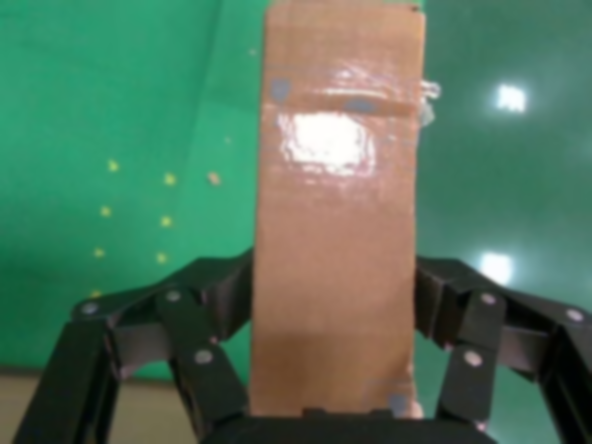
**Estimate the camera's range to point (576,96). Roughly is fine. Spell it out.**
twenty-eight inches

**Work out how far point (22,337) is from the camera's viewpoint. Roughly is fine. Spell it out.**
eighteen inches

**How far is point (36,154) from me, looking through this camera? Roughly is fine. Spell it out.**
nineteen inches

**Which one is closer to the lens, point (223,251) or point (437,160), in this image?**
point (223,251)

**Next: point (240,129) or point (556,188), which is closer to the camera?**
point (240,129)

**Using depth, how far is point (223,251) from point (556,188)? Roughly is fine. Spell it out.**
twenty-two inches

